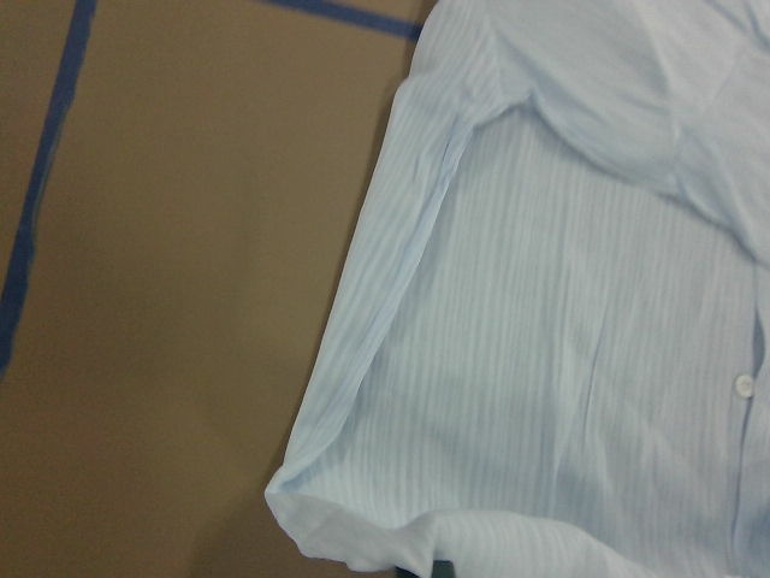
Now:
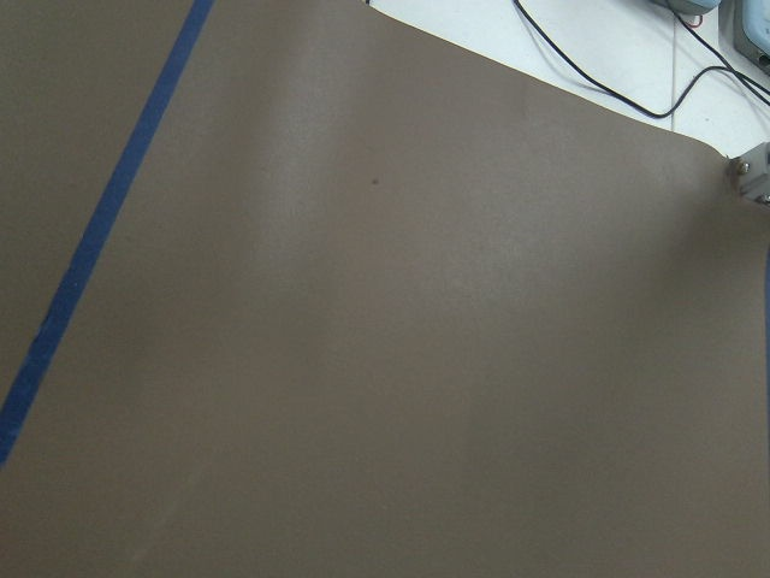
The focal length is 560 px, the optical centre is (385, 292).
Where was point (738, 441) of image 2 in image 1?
out of view
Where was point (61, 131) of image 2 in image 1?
out of view
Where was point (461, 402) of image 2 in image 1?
out of view
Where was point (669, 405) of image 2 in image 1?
out of view
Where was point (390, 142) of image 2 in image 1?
out of view
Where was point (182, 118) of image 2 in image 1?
out of view
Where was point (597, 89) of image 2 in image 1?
out of view
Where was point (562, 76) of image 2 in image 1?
out of view
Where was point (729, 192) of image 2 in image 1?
out of view
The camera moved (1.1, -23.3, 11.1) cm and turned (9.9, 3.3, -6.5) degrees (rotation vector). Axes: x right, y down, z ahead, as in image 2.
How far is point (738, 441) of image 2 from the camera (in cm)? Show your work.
Same point in image 1: out of view, so can't triangulate
Depth by eye ≈ 33.2 cm
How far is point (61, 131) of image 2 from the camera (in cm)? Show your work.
Same point in image 1: out of view, so can't triangulate
Depth by eye ≈ 27.0 cm
